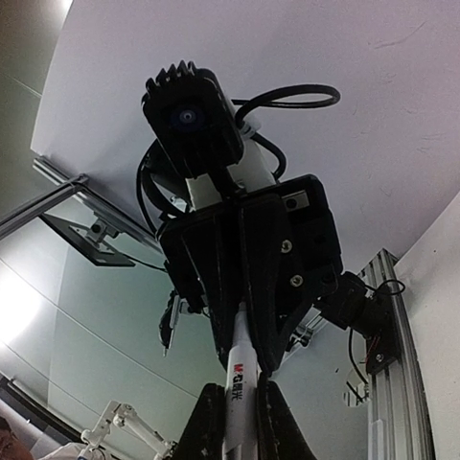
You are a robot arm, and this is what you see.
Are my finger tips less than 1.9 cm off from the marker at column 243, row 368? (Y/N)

Y

